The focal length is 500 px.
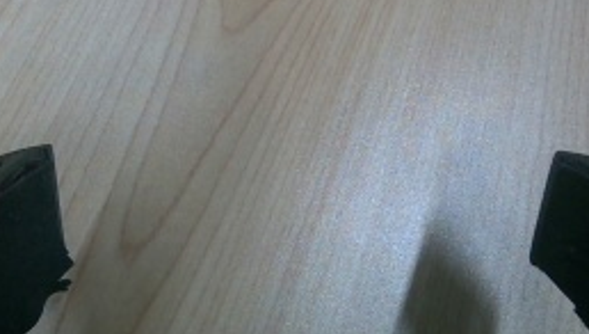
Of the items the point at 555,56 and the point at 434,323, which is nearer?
the point at 434,323

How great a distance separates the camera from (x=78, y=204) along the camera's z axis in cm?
10.3

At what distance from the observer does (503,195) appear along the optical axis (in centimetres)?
12.0

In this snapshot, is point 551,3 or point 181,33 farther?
point 551,3

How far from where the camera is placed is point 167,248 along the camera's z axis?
0.339 feet

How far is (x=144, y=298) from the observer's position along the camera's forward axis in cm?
9.9

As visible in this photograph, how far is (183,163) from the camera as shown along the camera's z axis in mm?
110

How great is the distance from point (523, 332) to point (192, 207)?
0.075m

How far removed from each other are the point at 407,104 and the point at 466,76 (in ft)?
0.061

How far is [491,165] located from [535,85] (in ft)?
0.089

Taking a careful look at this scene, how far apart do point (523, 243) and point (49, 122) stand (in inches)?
4.37

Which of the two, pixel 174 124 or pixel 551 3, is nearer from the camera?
pixel 174 124

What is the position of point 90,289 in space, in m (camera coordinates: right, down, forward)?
(-0.042, 0.025, 0.098)

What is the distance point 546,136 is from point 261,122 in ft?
0.231

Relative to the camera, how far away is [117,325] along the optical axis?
9.7 centimetres

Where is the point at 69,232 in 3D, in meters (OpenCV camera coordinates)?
(-0.047, 0.014, 0.101)

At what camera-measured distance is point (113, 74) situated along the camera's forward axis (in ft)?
0.377

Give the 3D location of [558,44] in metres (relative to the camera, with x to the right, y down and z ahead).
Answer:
(0.070, -0.033, 0.137)

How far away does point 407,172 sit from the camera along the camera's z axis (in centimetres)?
11.8

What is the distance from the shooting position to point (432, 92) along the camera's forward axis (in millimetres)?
126

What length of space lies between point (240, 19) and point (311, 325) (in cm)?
7.6
